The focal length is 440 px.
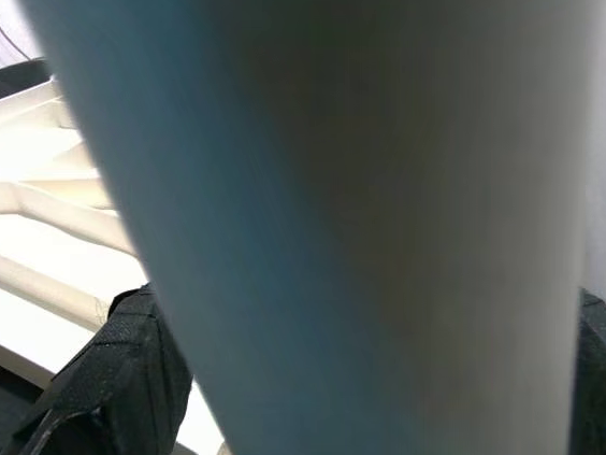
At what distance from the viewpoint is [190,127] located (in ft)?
0.131

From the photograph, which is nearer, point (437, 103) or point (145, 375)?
point (437, 103)

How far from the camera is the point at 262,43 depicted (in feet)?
0.111

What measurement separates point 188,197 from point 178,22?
0.021 meters

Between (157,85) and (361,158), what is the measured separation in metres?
0.020

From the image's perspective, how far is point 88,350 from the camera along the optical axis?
80mm

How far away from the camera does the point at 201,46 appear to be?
0.036 meters

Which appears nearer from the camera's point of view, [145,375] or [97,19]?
[97,19]

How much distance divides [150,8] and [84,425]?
0.052 meters

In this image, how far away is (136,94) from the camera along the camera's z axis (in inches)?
1.70

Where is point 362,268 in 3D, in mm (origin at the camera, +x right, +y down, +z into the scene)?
(6, 4, 40)

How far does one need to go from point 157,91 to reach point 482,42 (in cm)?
3.1

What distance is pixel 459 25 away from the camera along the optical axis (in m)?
0.036

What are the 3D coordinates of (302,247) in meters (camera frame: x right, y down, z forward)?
(0.000, 0.002, 0.041)

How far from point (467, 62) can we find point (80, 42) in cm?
3.9

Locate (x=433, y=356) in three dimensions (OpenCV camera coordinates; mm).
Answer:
(14, 13, 45)

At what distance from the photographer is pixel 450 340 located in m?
0.045

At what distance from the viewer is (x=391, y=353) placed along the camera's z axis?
1.76 inches

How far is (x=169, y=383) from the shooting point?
0.231 ft

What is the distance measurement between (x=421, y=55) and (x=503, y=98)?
1.4 cm

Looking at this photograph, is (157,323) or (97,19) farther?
(157,323)
